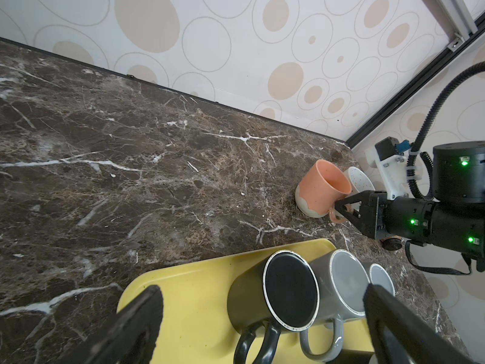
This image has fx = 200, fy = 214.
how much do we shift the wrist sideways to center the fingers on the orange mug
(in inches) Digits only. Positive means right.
4.9
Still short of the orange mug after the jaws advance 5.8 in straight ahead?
Yep
